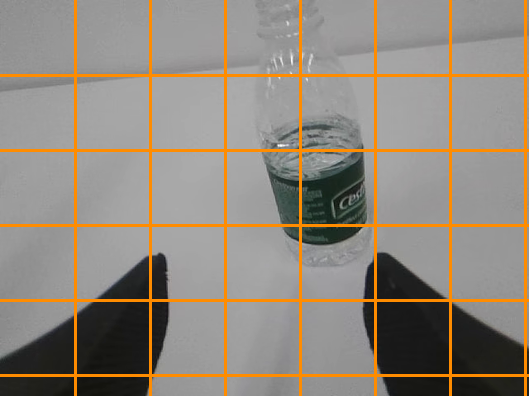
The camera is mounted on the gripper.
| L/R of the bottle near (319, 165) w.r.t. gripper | right |
